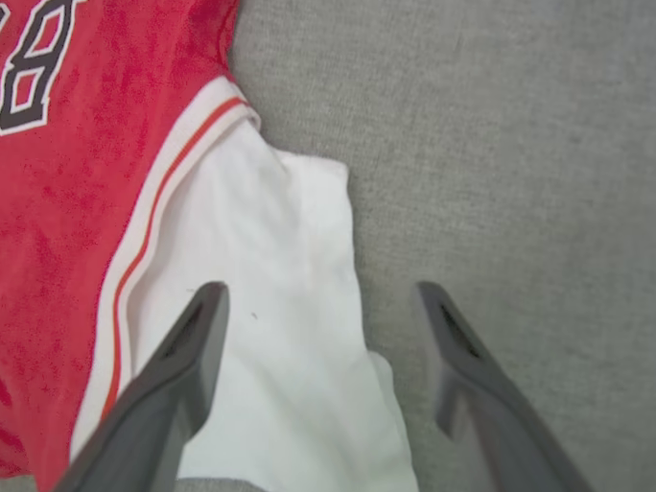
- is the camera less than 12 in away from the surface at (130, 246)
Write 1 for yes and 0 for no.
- 1
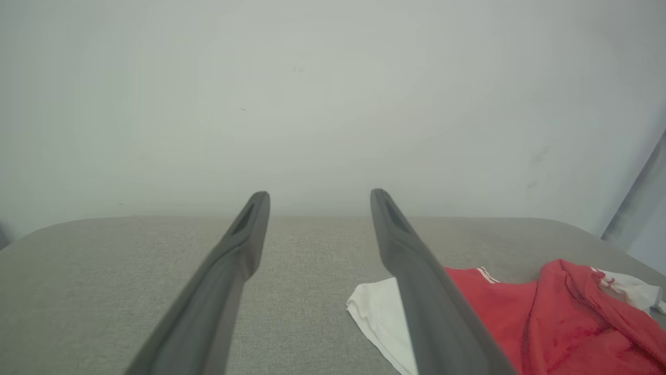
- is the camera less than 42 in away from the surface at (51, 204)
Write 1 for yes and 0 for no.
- 1
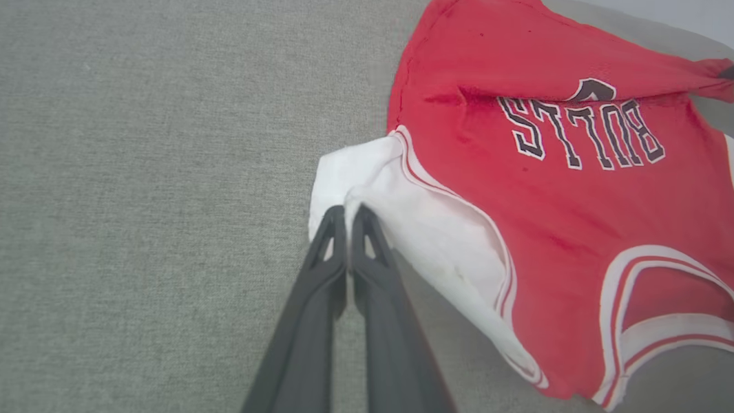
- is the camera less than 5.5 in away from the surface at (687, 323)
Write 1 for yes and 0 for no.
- 0
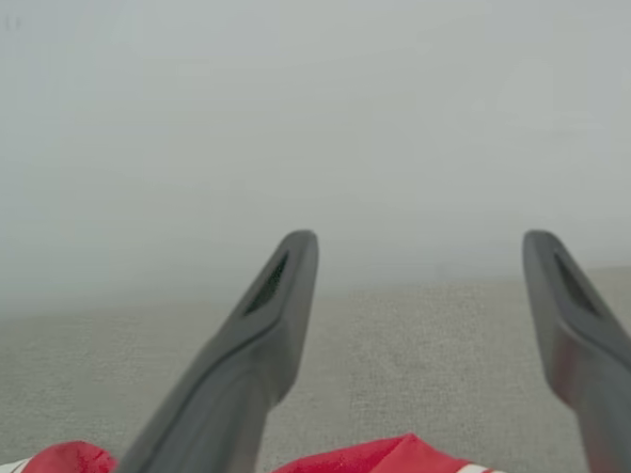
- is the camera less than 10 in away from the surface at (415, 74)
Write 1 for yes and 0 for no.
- 0
